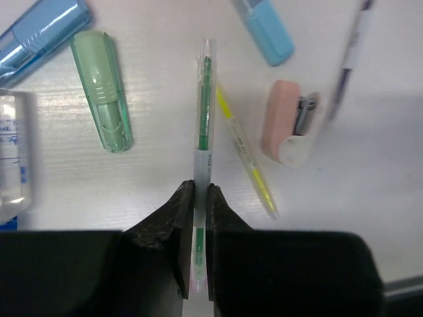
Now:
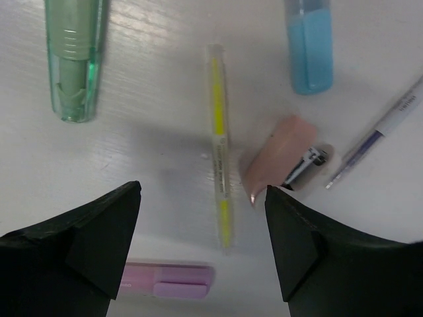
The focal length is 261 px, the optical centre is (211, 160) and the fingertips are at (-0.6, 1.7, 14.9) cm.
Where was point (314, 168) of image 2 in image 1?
[310, 113]
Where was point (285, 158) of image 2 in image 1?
[285, 116]
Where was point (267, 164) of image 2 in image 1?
[274, 126]
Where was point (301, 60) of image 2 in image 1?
[265, 39]
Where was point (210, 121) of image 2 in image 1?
[218, 113]
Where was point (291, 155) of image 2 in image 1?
[289, 111]
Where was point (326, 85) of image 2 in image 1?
[291, 48]
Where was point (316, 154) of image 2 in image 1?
[307, 102]
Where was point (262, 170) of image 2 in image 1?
[273, 132]
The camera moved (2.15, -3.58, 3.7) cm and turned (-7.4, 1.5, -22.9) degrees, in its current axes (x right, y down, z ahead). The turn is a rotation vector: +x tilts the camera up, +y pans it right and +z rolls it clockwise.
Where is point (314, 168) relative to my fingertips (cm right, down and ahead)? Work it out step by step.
In image 1: (310, 113)
Lens distortion: small
With the camera's turn undone = (310, 113) rotated by (7.4, -1.5, 22.9) degrees = (322, 121)
Shift in y = 121 − 168 = -47 px
Pixels from centre = 121 − 160 = -39 px
Depth = (focal length × move down − pixels from centre × move ahead) / shift = (261 × (-3.58) − (-39) × 3.7) / (-47) = (-934.38 − (-144.3)) / (-47) = -790.08 / (-47) = 16.8 cm
Right of the camera = (x − centre x) × depth / focal length = (314 − 211) × 16.8 / 261 = 6.6 cm
Down from the camera = (y − centre y) × depth / focal length = (168 − 160) × 16.8 / 261 = 0.5 cm
From the fingertips = (right, down, depth) − fingertips = (6.6, 0.5, 16.8) − (-0.6, 1.7, 14.9) = (7.2, -1.2, 1.9) cm
Would closing now pinch that exact spot? no
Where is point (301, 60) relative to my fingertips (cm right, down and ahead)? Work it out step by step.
In image 1: (265, 39)
Lens distortion: small
With the camera's turn undone = (265, 39) rotated by (7.4, -1.5, 22.9) degrees = (313, 29)
Shift in y = 29 − 60 = -31 px
Pixels from centre = 29 − 160 = -131 px
Depth = (focal length × move down − pixels from centre × move ahead) / shift = (261 × (-3.58) − (-131) × 3.7) / (-31) = (-934.38 − (-484.7)) / (-31) = -449.68 / (-31) = 14.5 cm
Right of the camera ≈ 5.1 cm
Down from the camera ≈ -5.7 cm
From the fingertips = (right, down, depth) − fingertips = (5.1, -5.7, 14.5) − (-0.6, 1.7, 14.9) = (5.7, -7.4, -0.4) cm
Would closing now pinch that exact spot? no
